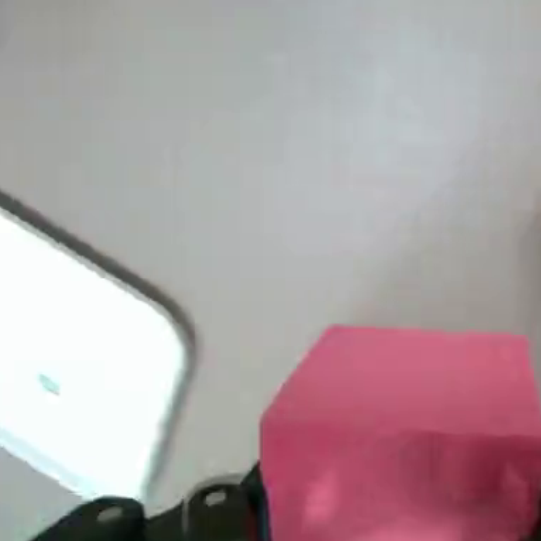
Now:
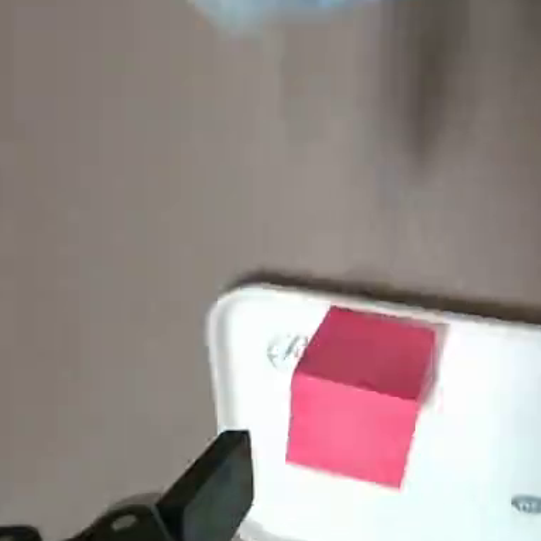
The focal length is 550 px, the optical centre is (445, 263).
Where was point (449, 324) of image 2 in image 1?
out of view
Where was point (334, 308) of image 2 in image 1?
out of view
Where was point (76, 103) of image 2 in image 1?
out of view
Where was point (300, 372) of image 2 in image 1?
out of view
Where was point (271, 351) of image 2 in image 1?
out of view
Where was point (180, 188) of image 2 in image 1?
out of view
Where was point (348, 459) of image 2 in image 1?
out of view
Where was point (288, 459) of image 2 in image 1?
out of view
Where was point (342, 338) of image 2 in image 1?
out of view
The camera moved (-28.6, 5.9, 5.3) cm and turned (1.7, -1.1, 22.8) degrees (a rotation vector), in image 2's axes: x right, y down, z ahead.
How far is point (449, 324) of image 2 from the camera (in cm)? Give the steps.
Same point in image 1: out of view, so can't triangulate
Depth by eye ≈ 30.8 cm
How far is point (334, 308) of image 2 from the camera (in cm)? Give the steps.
Same point in image 1: out of view, so can't triangulate
Depth by eye ≈ 31.3 cm
